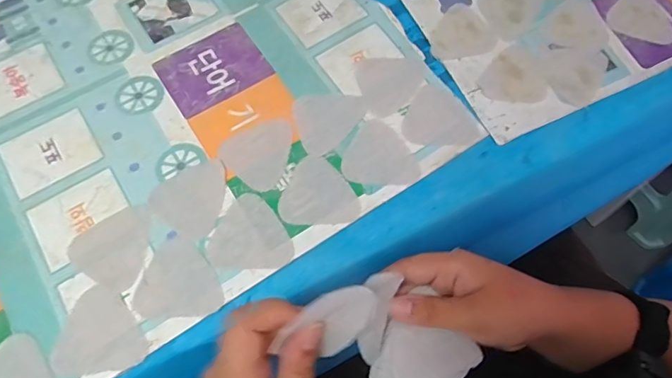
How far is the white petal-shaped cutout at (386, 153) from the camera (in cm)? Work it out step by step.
Edges: (341, 167), (420, 167)
Real span ≈ 6.4 cm
Span in pixels = 420 - 341 = 79 px
Focal length ≈ 460 px
Distance from the camera = focal length * real span / span in pixels = 460 * 6.4 / 79 = 37.3 cm
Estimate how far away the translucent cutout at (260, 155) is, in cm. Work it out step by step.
Edges: (218, 154), (289, 154)
Real span ≈ 5.8 cm
Span in pixels = 289 - 218 = 71 px
Distance from the camera = focal length * real span / span in pixels = 460 * 5.8 / 71 = 37.6 cm
